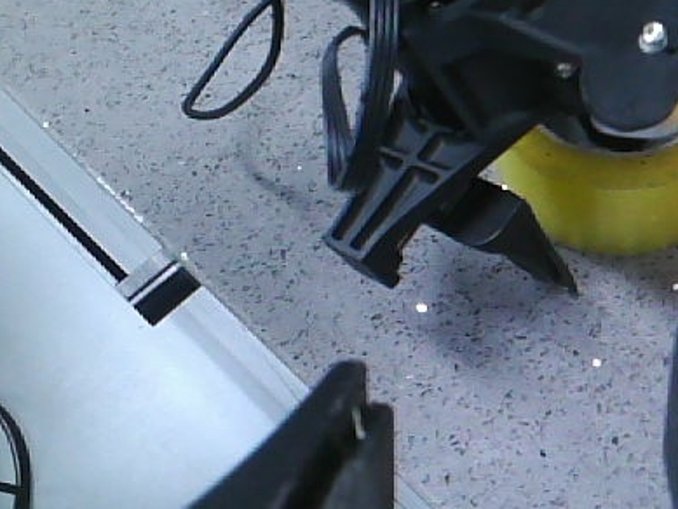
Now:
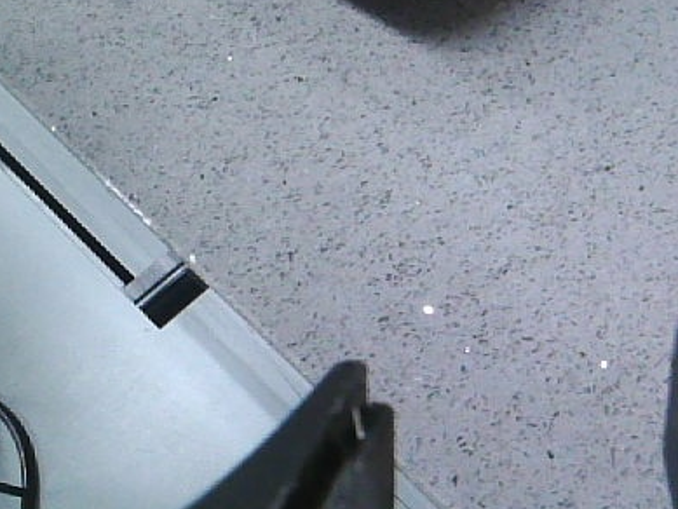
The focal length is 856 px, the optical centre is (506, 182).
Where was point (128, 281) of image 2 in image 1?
[121, 278]
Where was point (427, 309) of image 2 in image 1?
[420, 307]
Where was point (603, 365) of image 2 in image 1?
[596, 363]
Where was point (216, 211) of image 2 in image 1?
[209, 208]
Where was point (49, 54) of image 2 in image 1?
[42, 50]
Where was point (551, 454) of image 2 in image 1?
[543, 452]
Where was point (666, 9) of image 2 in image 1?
hidden
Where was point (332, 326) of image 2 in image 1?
[324, 324]
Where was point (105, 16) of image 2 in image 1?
[98, 12]
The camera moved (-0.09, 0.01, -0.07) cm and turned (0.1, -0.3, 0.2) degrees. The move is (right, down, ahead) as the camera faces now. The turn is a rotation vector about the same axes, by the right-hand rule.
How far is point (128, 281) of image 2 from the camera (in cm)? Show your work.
Match in image 1: (121, 278)
Lens distortion: small
Corrected for the turn = (121, 278) rotated by (-0.1, 0.3, -0.2) degrees = (127, 281)
Shift in x = 127 - 128 = -1 px, too small to triangulate
Depth by eye: about 36.8 cm
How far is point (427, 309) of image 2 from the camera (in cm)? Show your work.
Match in image 1: (420, 307)
Lens distortion: small
Corrected for the turn = (420, 307) rotated by (-0.1, 0.3, -0.2) degrees = (425, 309)
Shift in x = 425 - 427 = -2 px, too small to triangulate
Depth by eye: about 34.4 cm
